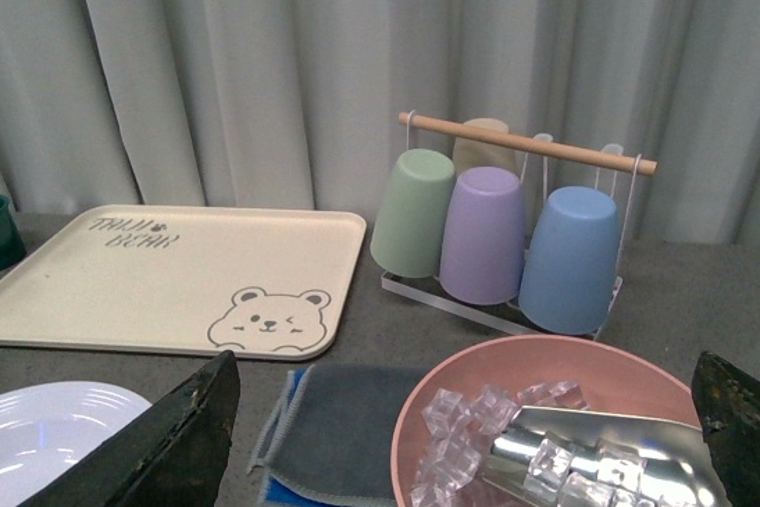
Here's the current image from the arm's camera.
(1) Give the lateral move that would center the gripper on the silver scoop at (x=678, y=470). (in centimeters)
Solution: right 13.6 cm
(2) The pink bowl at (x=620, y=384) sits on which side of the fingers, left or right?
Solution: right
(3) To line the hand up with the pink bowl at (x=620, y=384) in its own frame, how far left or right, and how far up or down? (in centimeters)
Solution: right 13.4 cm, then down 20.1 cm
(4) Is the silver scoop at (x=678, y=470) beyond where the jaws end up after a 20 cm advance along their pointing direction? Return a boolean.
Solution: false
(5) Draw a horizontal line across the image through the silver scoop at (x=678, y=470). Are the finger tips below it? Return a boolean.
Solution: false
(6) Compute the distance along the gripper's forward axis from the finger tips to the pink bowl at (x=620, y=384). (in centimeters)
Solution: about 20.0 cm
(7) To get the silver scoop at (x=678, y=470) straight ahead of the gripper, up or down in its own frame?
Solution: down
